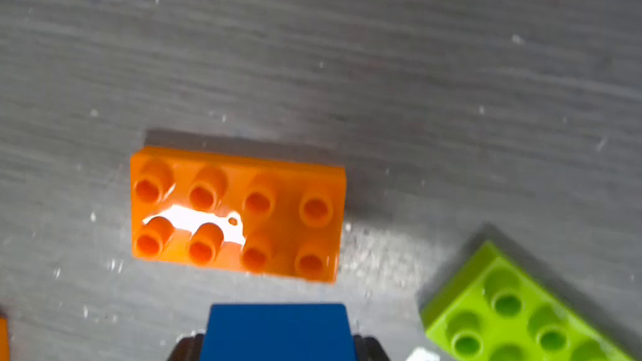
- open gripper how much for the orange brick at (235, 214) (cm)? Roughly is fine. Number only.
= 3
- Guess the length of the orange brick at (235, 214). Use cm. Roughly is fine. Number only.
= 6
